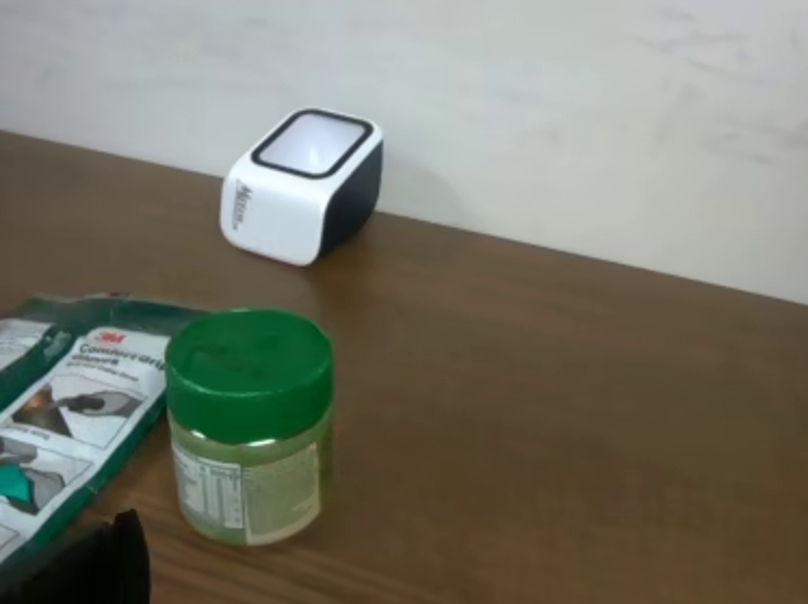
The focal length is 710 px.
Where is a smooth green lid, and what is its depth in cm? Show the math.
Position in the image: (250, 356)
Edges: (167, 376), (332, 376)
Size in the image = 332 − 167 = 165 px
Physical size ≈ 6.2 cm
Distance = focal length × physical size ÷ size in the image = 710 × 6.2 ÷ 165 = 26.7 cm
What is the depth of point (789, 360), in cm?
51.0
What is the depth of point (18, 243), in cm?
51.0
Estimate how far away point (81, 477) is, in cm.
30.9
